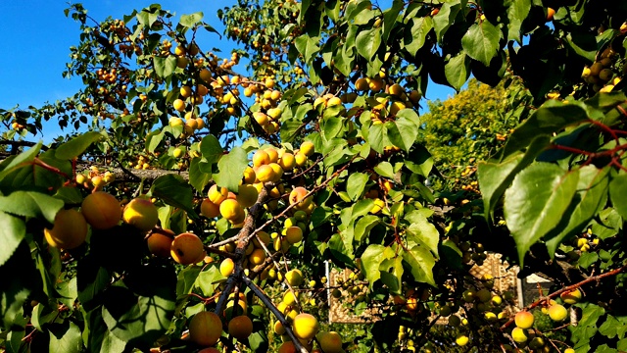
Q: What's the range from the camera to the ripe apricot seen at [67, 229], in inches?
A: 16.8in
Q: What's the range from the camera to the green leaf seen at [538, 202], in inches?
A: 14.1in
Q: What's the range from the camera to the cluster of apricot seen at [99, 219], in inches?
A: 17.6in
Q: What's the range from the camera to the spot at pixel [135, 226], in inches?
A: 19.1in
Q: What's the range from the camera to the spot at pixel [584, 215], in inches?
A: 14.4in
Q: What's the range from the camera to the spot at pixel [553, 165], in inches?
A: 14.5in
